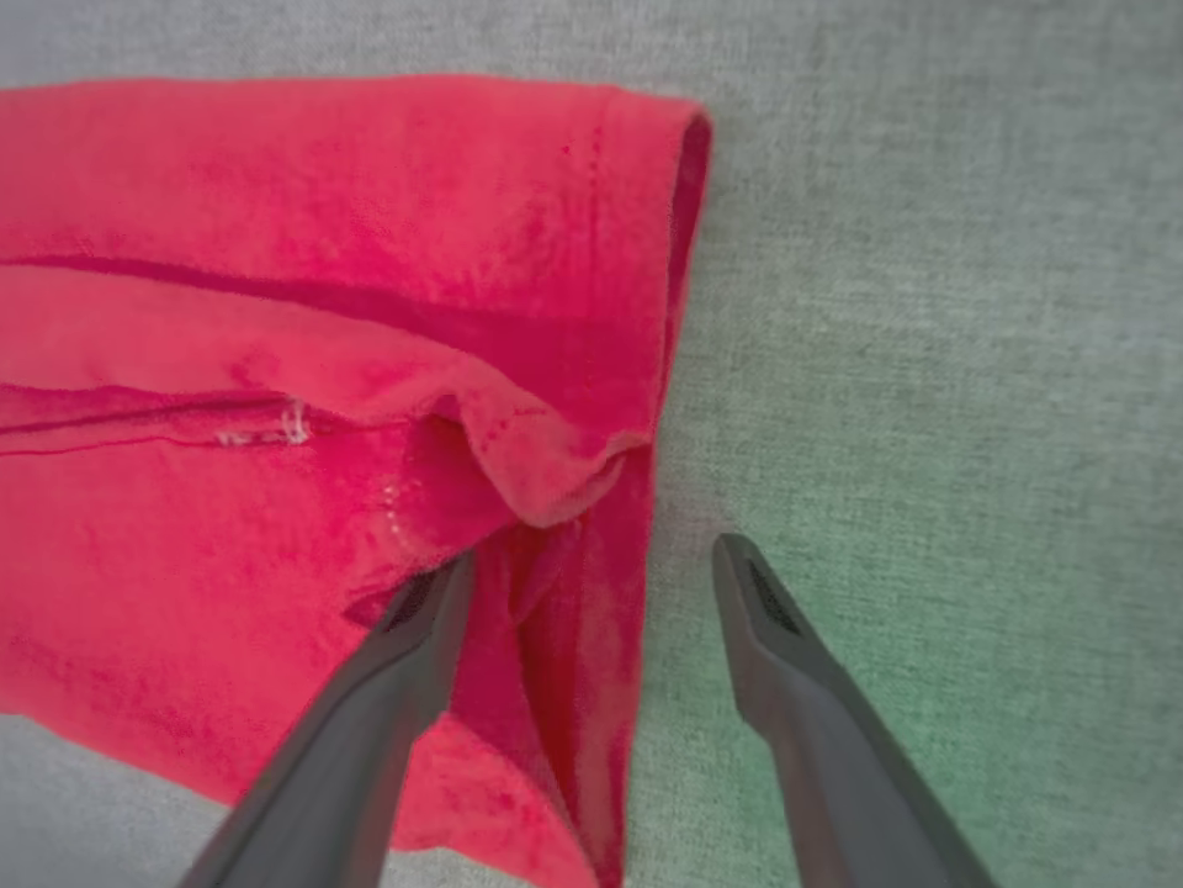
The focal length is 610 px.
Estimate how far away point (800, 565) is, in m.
0.106
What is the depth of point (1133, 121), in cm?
8.9
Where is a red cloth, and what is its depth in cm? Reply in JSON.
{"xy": [370, 254], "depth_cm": 11.5}
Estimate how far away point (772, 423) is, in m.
0.105
